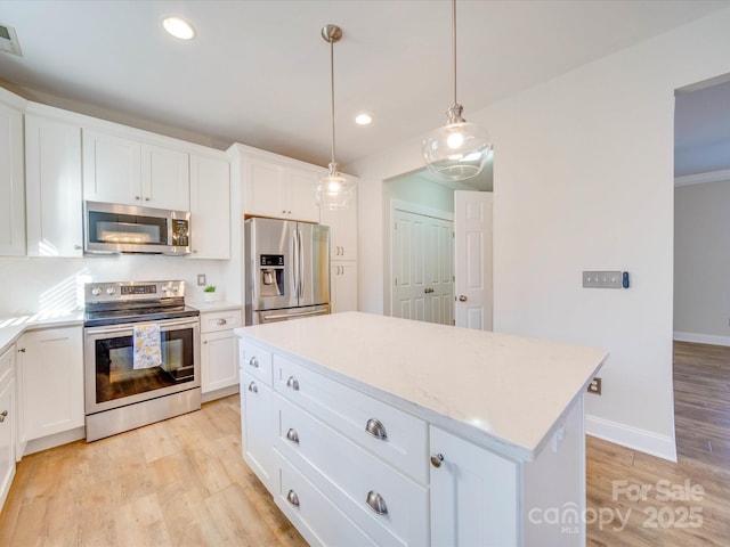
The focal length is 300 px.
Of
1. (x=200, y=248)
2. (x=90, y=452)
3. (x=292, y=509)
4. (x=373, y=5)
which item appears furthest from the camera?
(x=200, y=248)

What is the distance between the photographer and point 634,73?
1.97 meters

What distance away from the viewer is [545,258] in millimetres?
2359

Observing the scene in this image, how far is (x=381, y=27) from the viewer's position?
1778mm

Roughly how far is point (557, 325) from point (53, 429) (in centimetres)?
372

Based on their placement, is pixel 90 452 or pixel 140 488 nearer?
pixel 140 488

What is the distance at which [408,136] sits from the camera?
10.6 feet

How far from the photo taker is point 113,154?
8.05ft

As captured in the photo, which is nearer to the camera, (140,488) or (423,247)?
(140,488)

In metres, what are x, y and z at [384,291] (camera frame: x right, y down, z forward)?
(0.25, 0.22, 3.70)

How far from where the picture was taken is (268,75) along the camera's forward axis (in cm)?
220

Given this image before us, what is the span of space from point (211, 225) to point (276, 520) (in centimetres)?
251

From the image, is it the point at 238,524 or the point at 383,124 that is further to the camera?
the point at 383,124

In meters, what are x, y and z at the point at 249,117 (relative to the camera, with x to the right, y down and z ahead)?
(-1.09, -1.47, 2.80)

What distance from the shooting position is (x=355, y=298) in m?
3.89

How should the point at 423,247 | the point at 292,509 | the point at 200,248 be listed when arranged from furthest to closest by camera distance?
the point at 423,247 → the point at 200,248 → the point at 292,509

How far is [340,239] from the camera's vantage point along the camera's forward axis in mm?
3748

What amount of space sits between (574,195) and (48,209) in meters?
3.91

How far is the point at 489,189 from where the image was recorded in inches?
215

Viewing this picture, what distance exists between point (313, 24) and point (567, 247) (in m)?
2.30

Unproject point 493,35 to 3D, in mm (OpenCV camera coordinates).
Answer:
(794, -1472, 1837)

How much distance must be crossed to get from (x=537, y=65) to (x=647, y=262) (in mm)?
1560

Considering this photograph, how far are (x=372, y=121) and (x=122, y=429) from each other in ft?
11.1
